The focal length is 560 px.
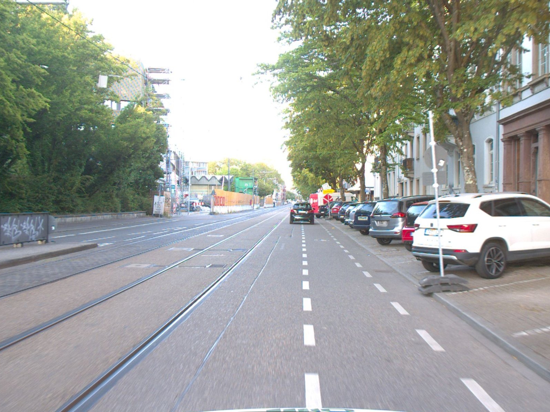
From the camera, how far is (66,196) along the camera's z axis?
37483 millimetres

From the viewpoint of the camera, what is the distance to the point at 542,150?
2038cm

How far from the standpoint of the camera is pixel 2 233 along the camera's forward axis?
15.4m

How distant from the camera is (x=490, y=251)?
10773 millimetres

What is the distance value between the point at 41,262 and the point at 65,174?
24362mm

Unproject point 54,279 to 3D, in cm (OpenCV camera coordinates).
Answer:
(-405, 130, 1026)

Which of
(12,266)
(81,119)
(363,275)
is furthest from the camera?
(81,119)

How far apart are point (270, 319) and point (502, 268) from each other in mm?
5845

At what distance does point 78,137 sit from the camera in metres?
34.5

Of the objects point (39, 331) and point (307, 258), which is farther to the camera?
point (307, 258)

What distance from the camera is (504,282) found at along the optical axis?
9.72m

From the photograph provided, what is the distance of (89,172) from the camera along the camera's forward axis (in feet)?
140

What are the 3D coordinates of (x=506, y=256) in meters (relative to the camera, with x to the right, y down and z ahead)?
(4.57, 0.95, 10.91)

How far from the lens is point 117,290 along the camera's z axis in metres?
9.10

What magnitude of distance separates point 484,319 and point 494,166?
20316 millimetres

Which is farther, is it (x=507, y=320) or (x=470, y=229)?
(x=470, y=229)

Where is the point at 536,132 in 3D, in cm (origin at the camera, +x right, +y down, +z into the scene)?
(1035, -278, 2189)

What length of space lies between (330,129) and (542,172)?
73.1ft

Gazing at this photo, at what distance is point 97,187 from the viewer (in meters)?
43.6

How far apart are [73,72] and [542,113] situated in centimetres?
2790

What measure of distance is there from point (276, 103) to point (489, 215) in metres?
21.6

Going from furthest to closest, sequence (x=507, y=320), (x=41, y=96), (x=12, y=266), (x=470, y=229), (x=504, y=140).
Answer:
1. (x=41, y=96)
2. (x=504, y=140)
3. (x=12, y=266)
4. (x=470, y=229)
5. (x=507, y=320)

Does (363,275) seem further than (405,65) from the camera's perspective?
No
